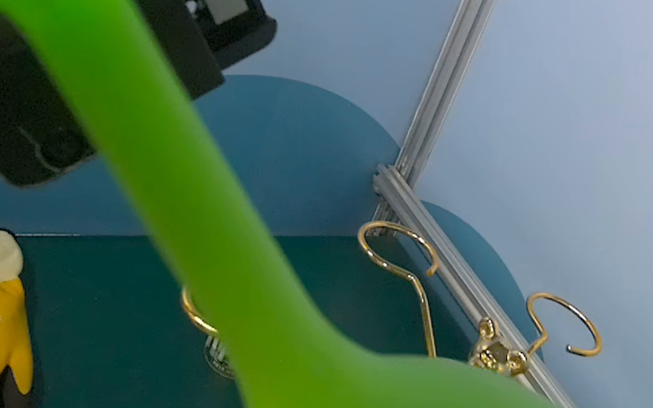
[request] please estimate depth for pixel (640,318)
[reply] 21.9 in
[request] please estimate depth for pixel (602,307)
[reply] 23.5 in
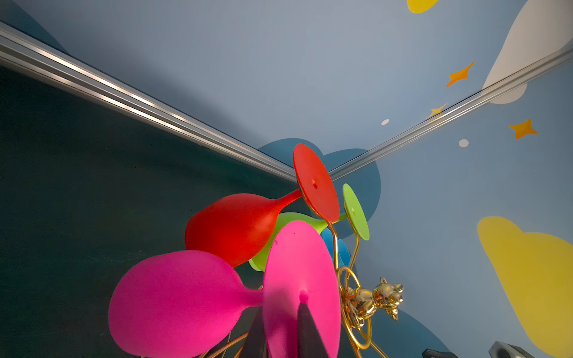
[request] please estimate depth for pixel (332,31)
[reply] 13.5 in
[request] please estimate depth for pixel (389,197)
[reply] 30.6 in
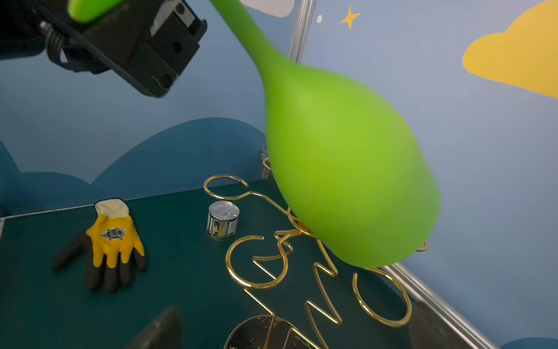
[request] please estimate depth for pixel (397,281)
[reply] 22.8 in
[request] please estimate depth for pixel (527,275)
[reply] 17.1 in
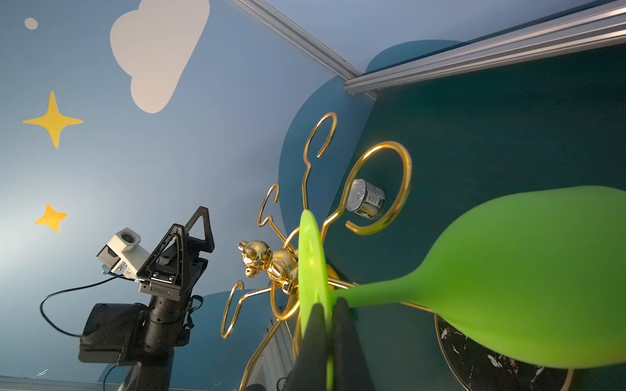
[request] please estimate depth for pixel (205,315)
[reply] 32.2 in
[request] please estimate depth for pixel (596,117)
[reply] 11.6 in
